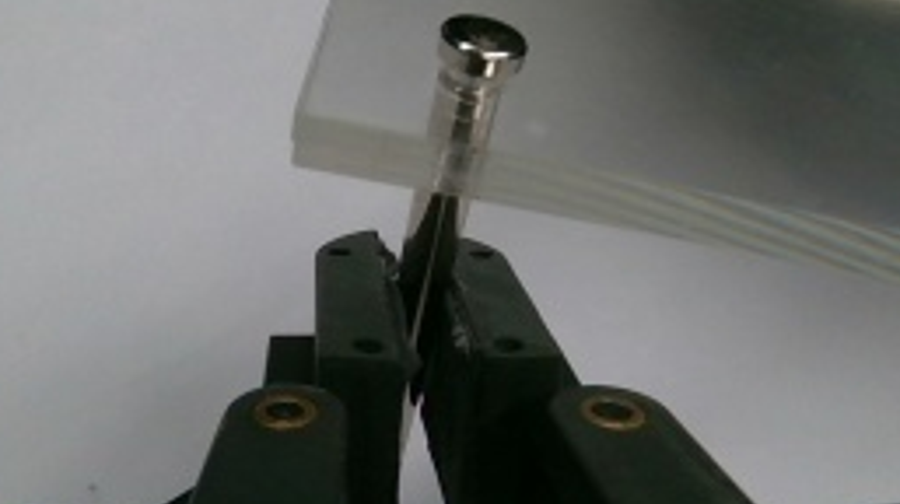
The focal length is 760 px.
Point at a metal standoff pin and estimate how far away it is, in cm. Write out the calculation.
Location: (485, 47)
Opposite edges: (439, 292), (488, 20)
Span in pixels = √((488 - 439)² + (292 - 20)²) = 276 px
Real span ≈ 3.3 cm
Distance from the camera = focal length × real span / span in pixels = 760 × 3.3 / 276 = 9.1 cm
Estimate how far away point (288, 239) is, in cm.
15.6
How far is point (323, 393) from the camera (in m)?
0.08
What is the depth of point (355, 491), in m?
0.08
